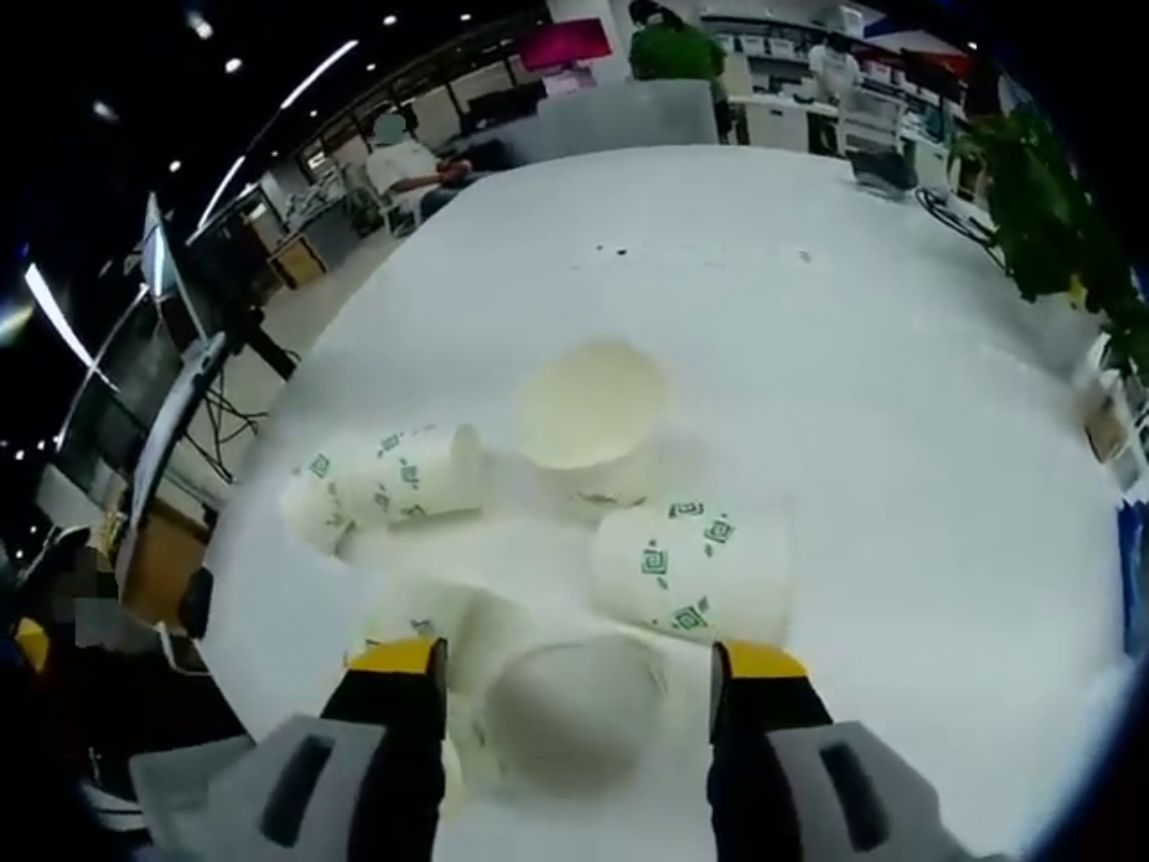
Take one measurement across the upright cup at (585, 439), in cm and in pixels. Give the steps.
Physical span ≈ 6.8 cm
Edge pixels: (543, 473), (664, 377)
Span in the image = sqrt((664 - 543)^2 + (473 - 377)^2) = 154 px
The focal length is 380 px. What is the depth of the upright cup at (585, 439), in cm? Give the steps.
Distance = focal length * physical span / span in the image = 380 * 6.8 / 154 = 16.8 cm
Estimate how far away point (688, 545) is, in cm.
14.3
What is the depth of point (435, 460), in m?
0.212
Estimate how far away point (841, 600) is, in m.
0.157
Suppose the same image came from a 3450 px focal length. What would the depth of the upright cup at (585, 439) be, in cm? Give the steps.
Distance = focal length * physical span / span in the image = 3450 * 6.8 / 154 = 152.3 cm
